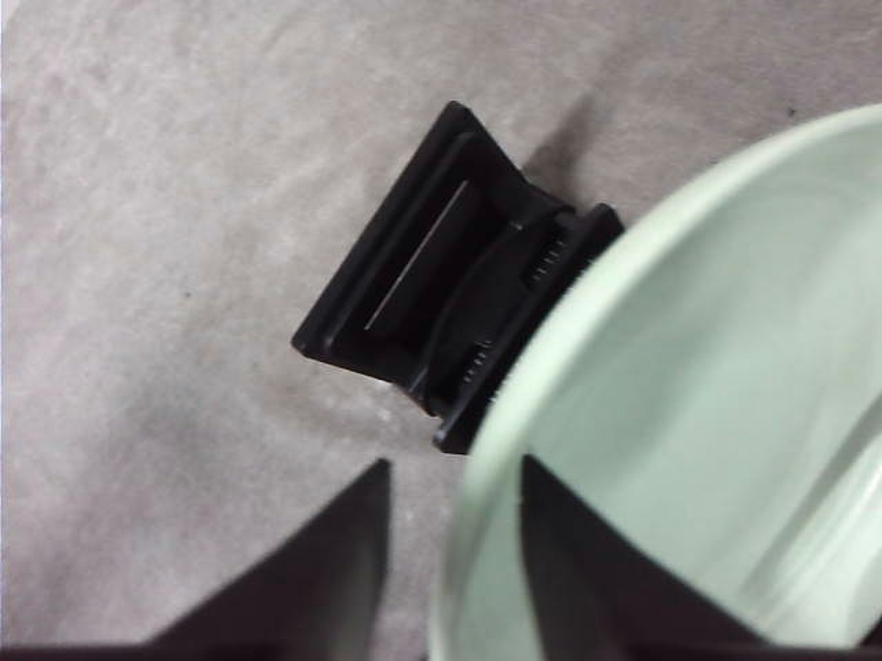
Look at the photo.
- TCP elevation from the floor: 16.0 centimeters
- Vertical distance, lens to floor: 27.7 centimeters
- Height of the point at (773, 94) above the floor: 0.0 centimeters
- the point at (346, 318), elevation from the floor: 7.4 centimeters
